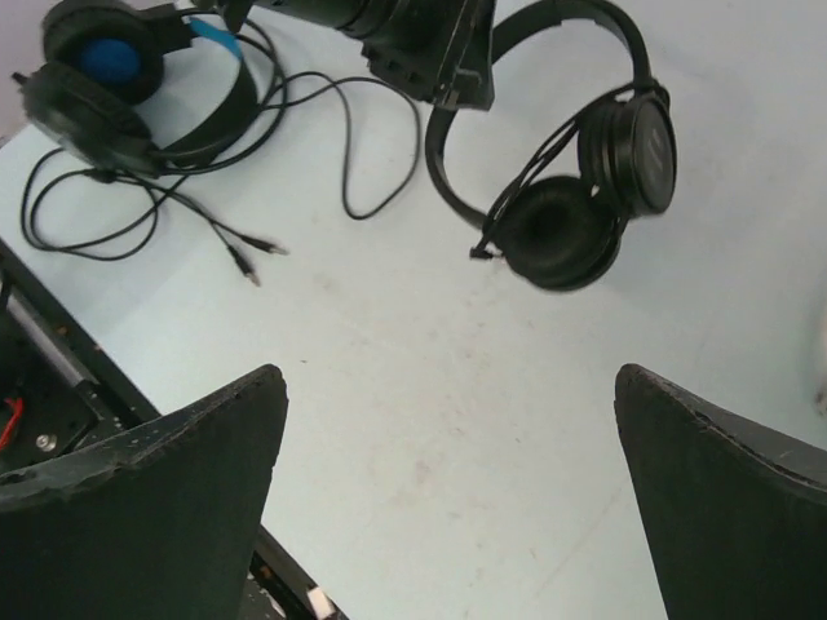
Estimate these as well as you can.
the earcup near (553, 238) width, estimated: 2.5 inches
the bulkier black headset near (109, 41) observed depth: 20.2 inches
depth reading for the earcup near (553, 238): 12.4 inches
